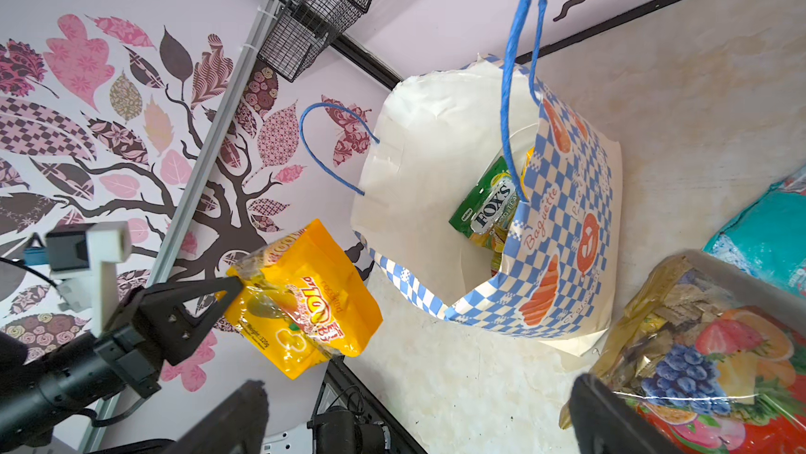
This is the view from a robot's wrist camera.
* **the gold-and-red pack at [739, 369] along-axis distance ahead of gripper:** 101mm
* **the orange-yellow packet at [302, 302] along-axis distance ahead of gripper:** 182mm
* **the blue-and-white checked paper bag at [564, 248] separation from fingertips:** 210mm
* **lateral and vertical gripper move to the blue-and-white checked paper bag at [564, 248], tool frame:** right 120mm, then down 52mm
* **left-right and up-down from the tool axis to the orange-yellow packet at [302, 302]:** left 118mm, then down 123mm
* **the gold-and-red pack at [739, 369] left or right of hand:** right
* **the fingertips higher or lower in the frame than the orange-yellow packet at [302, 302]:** lower
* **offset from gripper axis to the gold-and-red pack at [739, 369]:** right 237mm, then down 111mm
